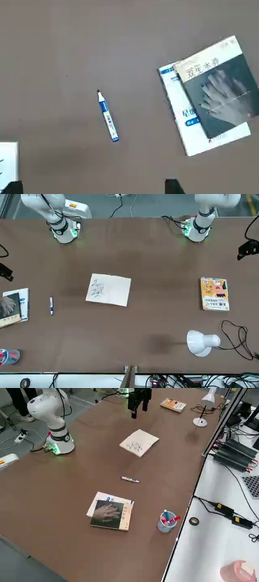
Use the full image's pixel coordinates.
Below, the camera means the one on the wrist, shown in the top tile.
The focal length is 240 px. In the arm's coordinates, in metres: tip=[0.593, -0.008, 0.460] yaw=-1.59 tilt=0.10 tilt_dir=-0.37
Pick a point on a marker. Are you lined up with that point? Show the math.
Marker: at (108, 116)
Where the gripper would land: (100, 115)
Gap right in the image ≈ 0.021 m
Gap up in the image ≈ -0.001 m
Image right, in the arm's axes = (cos(yaw), sin(yaw)) = (cos(-1.59), sin(-1.59)) = (-0.019, -1.000)
Image up, in the arm's axes = (-sin(yaw), cos(yaw)) = (1.000, -0.019)
Move = gap right × image right + gap up × image up = 0.021 × (-0.019, -1.000) + (-0.001) × (1.000, -0.019) = (-0.001, -0.021) m
New position = tip + move = (0.593, -0.008) + (-0.001, -0.021) = (0.592, -0.029) m
Distance to move = √((-0.001)² + (-0.021)²) = 0.021 m
Lined up (within 0.02 m)? 0.021 ≥ 0.02, so no
